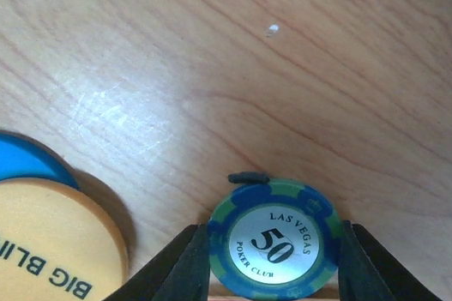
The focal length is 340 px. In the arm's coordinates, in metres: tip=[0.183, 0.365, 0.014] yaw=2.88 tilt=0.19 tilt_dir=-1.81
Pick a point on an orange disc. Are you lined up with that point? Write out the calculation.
Orange disc: at (46, 252)
Where the gripper would land: (273, 242)
Error right in the picture: about -0.062 m
Error up in the picture: about 0.000 m
Picture right, in the arm's axes = (cos(yaw), sin(yaw)) = (cos(2.88), sin(2.88)) = (-0.966, 0.259)
Picture up, in the arm's axes = (-sin(yaw), cos(yaw)) = (-0.259, -0.966)
Move = error right * picture right + error up * picture up = -0.062 * (-0.966, 0.259) + 0.000 * (-0.259, -0.966) = (0.060, -0.016) m
New position = tip + move = (0.183, 0.365) + (0.060, -0.016) = (0.243, 0.349) m
Distance to move = sqrt(0.060^2 + (-0.016)^2) = 0.062 m
Lined up (within 0.02 m)? 0.062 >= 0.02, so no
